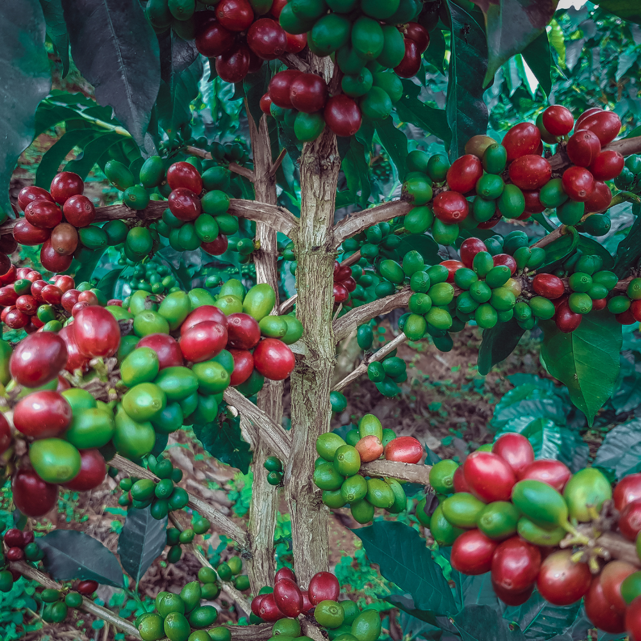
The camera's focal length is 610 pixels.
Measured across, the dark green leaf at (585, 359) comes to 3.2cm.
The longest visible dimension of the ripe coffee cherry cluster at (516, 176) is 7.9cm.
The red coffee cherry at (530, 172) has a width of 1.2cm.
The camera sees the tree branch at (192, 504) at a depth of 31.7cm.
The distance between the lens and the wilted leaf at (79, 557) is 31.8cm.
